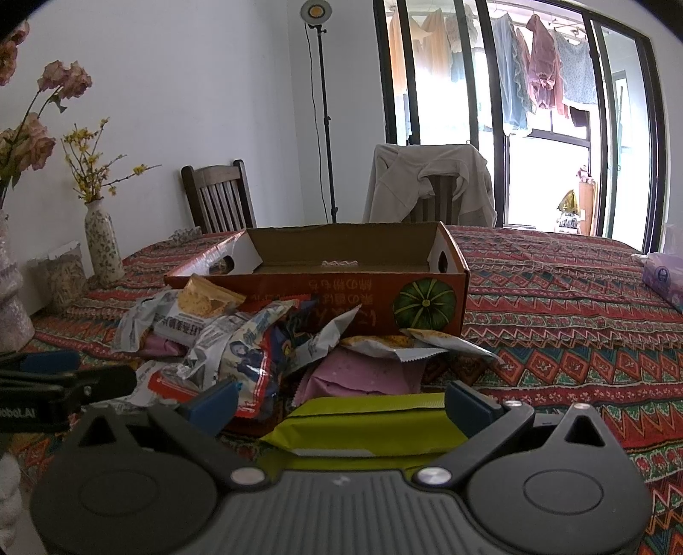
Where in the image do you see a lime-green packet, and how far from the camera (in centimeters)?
(367, 423), 16.0 centimeters

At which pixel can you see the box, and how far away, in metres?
(325, 295), 0.300 metres

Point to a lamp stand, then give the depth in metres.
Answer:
[326, 116], 1.587 metres

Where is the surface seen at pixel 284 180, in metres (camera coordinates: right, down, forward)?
(-0.347, -0.759, 1.753)

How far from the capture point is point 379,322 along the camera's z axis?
1.002 feet

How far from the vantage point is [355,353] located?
0.827ft

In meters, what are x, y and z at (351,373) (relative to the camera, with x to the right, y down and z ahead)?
(0.007, 0.048, 0.231)

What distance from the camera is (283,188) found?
5.765 ft

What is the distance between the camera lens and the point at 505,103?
1738 millimetres

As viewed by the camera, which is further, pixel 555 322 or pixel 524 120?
pixel 524 120

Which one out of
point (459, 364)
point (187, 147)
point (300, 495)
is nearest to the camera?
point (300, 495)

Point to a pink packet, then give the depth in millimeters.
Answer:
[363,374], 231 millimeters

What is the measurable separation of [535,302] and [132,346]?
451 millimetres

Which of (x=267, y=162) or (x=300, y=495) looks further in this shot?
(x=267, y=162)

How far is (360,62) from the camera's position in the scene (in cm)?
159.1

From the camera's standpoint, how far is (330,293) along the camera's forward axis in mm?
298

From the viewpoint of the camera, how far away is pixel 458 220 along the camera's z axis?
46.92 inches

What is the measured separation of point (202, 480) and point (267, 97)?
187.0 cm

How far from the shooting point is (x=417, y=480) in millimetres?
55

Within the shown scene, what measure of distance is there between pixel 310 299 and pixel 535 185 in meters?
3.705

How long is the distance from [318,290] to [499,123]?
81.79 inches
